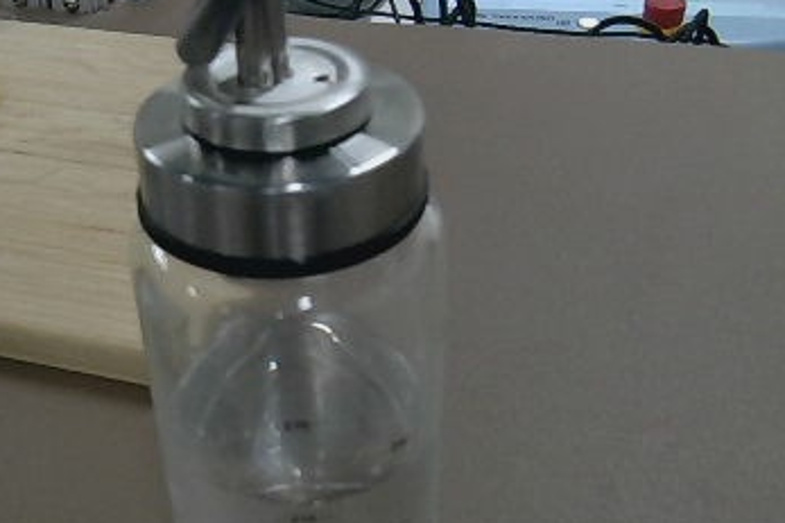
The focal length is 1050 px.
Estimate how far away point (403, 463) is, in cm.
20.2
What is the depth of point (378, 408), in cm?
19.0
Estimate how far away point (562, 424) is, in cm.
34.4
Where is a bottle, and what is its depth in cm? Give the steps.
Pixel: (283, 440)
Edge pixels: (139, 311), (444, 311)
Size in pixels = 444 − 139 = 305 px
Physical size ≈ 5.7 cm
Distance = focal length × physical size ÷ size in pixels = 1050 × 5.7 ÷ 305 = 19.6 cm
